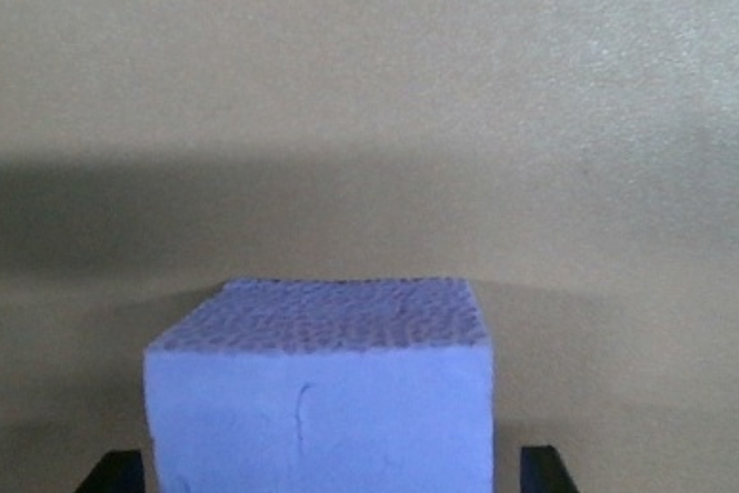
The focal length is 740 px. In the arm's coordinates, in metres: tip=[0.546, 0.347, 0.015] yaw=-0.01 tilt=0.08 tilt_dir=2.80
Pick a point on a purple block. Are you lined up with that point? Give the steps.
Purple block: pixel (320, 453)
Going straight down, the gripper lands at: (332, 465)
Gap right in the image ≈ 0.004 m
Gap up in the image ≈ 0.021 m
Image right, in the arm's axes = (cos(yaw), sin(yaw)) = (cos(-0.01), sin(-0.01)) = (1.000, -0.010)
Image up, in the arm's axes = (-sin(yaw), cos(yaw)) = (0.010, 1.000)
Move = gap right × image right + gap up × image up = 0.004 × (1.000, -0.010) + 0.021 × (0.010, 1.000) = (0.004, 0.021) m
Target = tip + move = (0.546, 0.347) + (0.004, 0.021) = (0.550, 0.368) m
Distance to move = √(0.004² + 0.021²) = 0.021 m
Lined up (within 0.02 m)? 0.021 ≥ 0.02, so no
